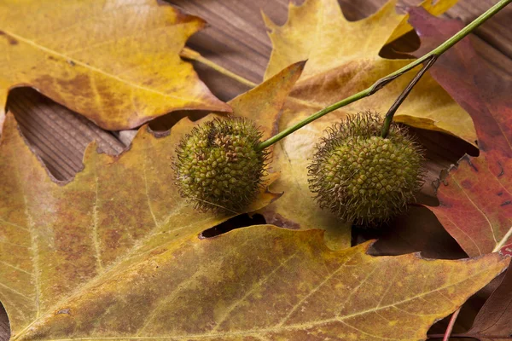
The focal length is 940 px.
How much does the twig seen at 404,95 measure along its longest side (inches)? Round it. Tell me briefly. At its longest, the twig seen at 404,95 measures roughly 1 in.
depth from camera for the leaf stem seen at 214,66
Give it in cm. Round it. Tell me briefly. Along the camera's viewing axis, the leaf stem seen at 214,66 is 29 cm out.
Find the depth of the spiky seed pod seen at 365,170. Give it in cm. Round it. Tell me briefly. The distance between the lens and the spiky seed pod seen at 365,170 is 23 cm.
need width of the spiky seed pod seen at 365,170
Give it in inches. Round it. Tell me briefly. To grasp the spiky seed pod seen at 365,170, the gripper must open about 1 in.
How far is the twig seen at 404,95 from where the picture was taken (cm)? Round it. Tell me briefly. The camera sees the twig seen at 404,95 at a depth of 23 cm.
